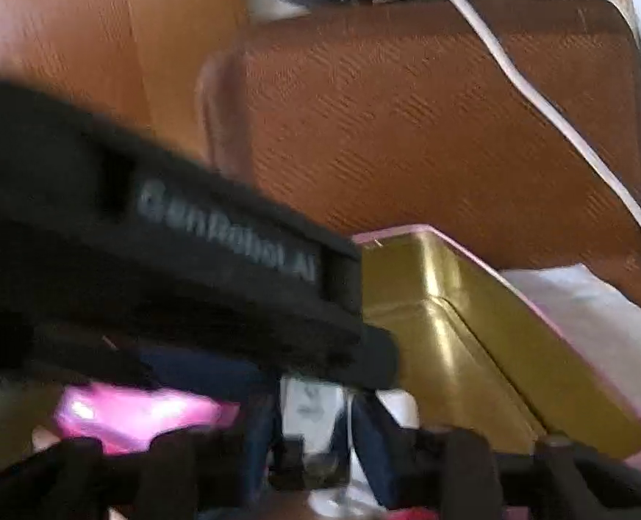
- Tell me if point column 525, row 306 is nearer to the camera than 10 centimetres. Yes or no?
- No
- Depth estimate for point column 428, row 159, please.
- Roughly 38.7 centimetres
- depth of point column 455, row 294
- Roughly 36.4 centimetres
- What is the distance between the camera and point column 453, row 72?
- Roughly 36.9 centimetres
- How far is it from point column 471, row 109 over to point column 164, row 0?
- Roughly 23.8 centimetres
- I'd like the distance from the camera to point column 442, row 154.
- Roughly 38.6 centimetres
